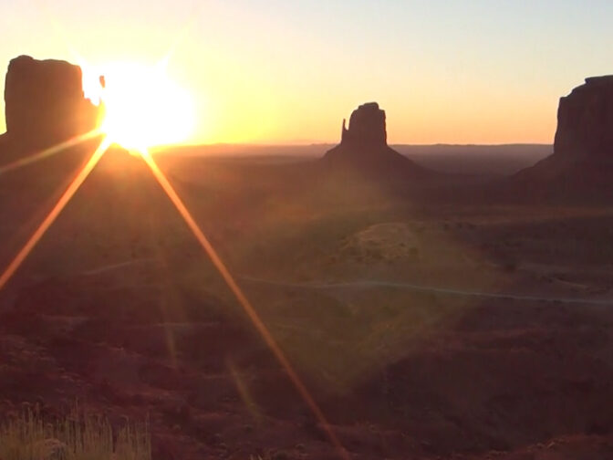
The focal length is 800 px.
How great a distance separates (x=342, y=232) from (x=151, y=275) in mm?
15443

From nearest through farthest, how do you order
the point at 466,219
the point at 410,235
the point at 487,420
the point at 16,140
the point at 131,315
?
the point at 487,420
the point at 131,315
the point at 410,235
the point at 466,219
the point at 16,140

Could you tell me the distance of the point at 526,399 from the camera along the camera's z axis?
20.7 metres

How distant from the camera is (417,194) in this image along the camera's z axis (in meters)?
77.9

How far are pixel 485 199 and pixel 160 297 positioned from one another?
46.1 metres

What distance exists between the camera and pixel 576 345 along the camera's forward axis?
966 inches

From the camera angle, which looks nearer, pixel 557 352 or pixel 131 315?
pixel 557 352

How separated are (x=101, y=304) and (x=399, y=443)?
16.0 metres

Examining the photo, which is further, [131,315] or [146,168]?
[146,168]

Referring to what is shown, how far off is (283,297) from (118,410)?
15.3m

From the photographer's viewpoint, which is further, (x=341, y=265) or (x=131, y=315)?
(x=341, y=265)

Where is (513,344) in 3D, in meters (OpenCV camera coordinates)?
(6.23, 3.45, 24.17)

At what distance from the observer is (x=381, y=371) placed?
22116 millimetres

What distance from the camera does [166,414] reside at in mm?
16943

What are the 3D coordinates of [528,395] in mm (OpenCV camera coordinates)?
(5779, 4306, 20890)

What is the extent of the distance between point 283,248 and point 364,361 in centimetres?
2098

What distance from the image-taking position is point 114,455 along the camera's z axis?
7.42 metres

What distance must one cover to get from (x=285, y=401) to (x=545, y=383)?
7045 mm

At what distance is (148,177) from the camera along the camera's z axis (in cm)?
6530

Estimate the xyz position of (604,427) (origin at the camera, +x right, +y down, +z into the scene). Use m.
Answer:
(7.11, 4.71, 19.18)

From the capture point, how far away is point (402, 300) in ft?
97.2

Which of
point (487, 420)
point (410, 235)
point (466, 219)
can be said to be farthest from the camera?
point (466, 219)

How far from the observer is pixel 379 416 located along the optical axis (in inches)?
762
